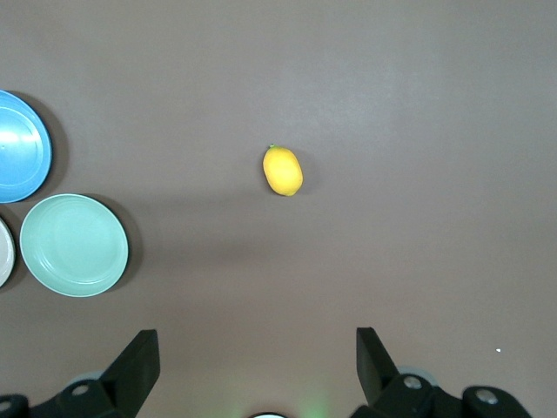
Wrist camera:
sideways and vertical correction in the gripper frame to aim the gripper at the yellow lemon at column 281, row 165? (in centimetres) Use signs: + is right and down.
(1.6, -8.7)
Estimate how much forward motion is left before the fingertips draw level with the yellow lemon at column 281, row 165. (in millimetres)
403
